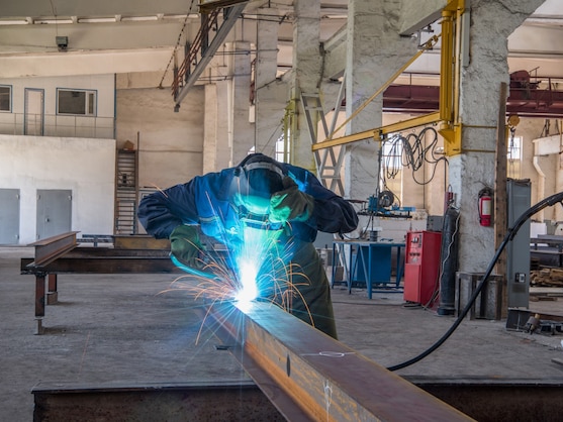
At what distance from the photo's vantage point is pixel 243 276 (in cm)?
422

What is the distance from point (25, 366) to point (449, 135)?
507cm

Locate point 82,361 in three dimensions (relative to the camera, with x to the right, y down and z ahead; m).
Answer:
(-1.40, 1.06, 5.12)

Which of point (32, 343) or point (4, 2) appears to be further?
point (4, 2)

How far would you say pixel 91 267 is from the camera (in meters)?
6.66

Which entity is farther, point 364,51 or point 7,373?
point 364,51

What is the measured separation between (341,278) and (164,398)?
8.70 metres

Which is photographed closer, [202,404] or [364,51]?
[202,404]

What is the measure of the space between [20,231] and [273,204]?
1868cm

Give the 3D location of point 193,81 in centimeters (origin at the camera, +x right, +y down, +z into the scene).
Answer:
(-202, -299, 1672)

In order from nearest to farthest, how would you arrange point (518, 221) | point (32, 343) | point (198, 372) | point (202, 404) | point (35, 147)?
point (202, 404) → point (518, 221) → point (198, 372) → point (32, 343) → point (35, 147)

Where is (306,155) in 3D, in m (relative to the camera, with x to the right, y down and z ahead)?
(0.50, -1.09, 14.39)

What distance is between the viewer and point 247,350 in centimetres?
291

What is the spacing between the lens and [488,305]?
7782 millimetres

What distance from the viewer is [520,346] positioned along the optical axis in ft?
20.3

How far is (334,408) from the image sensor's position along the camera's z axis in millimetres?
1913

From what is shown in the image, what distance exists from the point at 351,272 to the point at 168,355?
5091 mm

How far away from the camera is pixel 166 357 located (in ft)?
17.3

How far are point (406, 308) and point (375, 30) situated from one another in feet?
14.4

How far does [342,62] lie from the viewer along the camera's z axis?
13218mm

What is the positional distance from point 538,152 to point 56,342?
75.0 ft

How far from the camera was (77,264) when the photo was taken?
21.8 feet

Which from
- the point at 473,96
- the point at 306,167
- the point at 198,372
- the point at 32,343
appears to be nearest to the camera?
the point at 198,372
